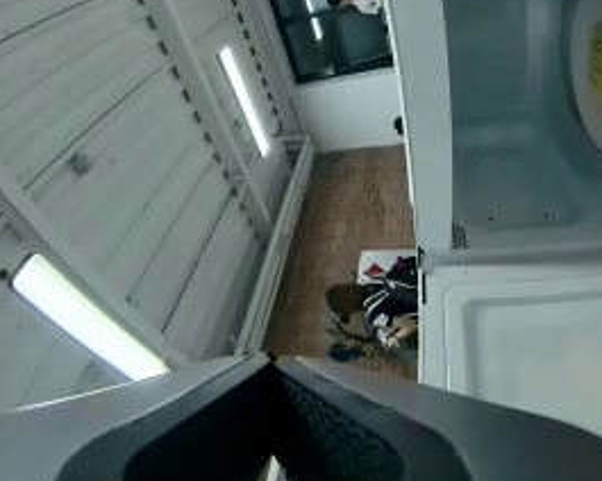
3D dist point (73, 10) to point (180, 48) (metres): 1.00
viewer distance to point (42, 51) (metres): 1.49
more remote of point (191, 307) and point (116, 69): point (191, 307)
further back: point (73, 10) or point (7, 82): point (73, 10)
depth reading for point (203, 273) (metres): 3.00
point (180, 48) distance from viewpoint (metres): 2.52
